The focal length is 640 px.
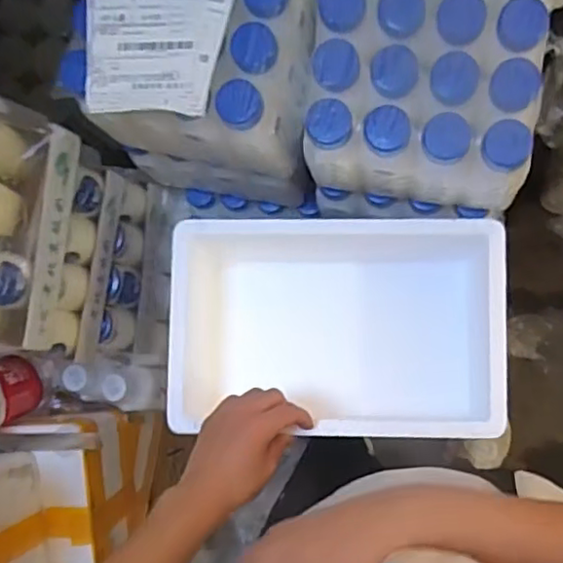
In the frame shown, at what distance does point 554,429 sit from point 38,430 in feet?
3.430

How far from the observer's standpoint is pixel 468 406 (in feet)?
2.380

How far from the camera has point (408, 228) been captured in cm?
68.7

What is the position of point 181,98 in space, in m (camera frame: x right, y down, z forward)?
(-0.083, -0.152, 0.575)

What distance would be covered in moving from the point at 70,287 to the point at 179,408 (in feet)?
0.646

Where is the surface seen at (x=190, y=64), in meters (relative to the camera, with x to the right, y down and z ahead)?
(-0.075, -0.181, 0.578)

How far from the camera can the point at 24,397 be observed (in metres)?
0.852

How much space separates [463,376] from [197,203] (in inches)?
16.71

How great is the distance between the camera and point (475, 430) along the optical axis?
608mm

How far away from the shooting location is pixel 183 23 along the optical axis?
587 mm

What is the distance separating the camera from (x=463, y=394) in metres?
0.731

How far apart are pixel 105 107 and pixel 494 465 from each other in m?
1.024

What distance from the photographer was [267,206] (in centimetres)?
86.5

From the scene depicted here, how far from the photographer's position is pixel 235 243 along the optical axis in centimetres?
70.8

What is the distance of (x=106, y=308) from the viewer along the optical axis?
80.8 centimetres

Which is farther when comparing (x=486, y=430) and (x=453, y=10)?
(x=486, y=430)

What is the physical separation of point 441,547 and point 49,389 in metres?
0.702

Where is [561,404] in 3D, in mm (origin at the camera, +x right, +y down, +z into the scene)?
(610, 269, 1319)

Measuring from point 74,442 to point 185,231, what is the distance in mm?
368
